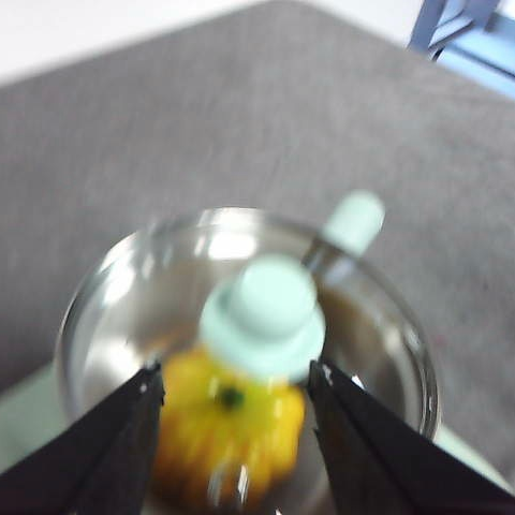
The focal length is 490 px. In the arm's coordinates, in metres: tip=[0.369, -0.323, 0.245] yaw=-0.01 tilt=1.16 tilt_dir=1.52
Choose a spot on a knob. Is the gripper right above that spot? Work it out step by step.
Knob: at (263, 315)
Where the gripper would land: (218, 510)
Offset right in the picture ≈ 0.011 m
Offset up in the picture ≈ 0.040 m
Picture right, in the arm's axes = (cos(yaw), sin(yaw)) = (cos(-0.01), sin(-0.01)) = (1.000, -0.010)
Picture up, in the arm's axes = (-sin(yaw), cos(yaw)) = (0.010, 1.000)
Move = offset right · picture right + offset up · picture up = 0.011 · (1.000, -0.010) + 0.040 · (0.010, 1.000) = (0.011, 0.040) m
Goal = tip + move = (0.369, -0.323) + (0.011, 0.040) = (0.380, -0.283) m
Length of the move = √(0.011² + 0.040²) = 0.041 m
Lined up (within 0.02 m)? 0.041 ≥ 0.02, so no
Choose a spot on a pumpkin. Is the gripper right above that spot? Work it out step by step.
Pumpkin: at (210, 430)
Where the gripper would land: (218, 510)
Offset right in the picture ≈ -0.004 m
Offset up in the picture ≈ 0.028 m
Picture right, in the arm's axes = (cos(yaw), sin(yaw)) = (cos(-0.01), sin(-0.01)) = (1.000, -0.010)
Picture up, in the arm's axes = (-sin(yaw), cos(yaw)) = (0.010, 1.000)
Move = offset right · picture right + offset up · picture up = -0.004 · (1.000, -0.010) + 0.028 · (0.010, 1.000) = (-0.004, 0.028) m
Goal = tip + move = (0.369, -0.323) + (-0.004, 0.028) = (0.365, -0.295) m
Length of the move = √((-0.004)² + 0.028²) = 0.028 m
Lined up (within 0.02 m)? 0.028 ≥ 0.02, so no
